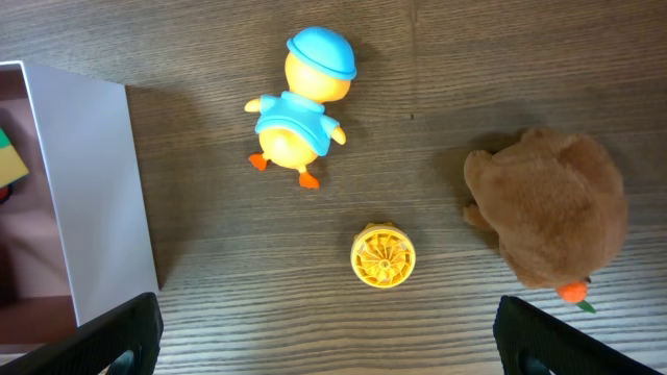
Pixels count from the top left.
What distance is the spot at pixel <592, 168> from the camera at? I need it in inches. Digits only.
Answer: 8
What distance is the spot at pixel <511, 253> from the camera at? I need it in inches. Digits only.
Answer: 9
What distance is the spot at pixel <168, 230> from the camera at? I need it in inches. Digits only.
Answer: 12
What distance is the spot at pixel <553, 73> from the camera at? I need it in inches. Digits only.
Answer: 10
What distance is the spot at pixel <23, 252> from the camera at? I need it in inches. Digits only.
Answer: 12
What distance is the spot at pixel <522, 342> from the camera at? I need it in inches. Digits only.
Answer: 3
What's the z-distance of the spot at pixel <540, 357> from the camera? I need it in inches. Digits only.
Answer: 3
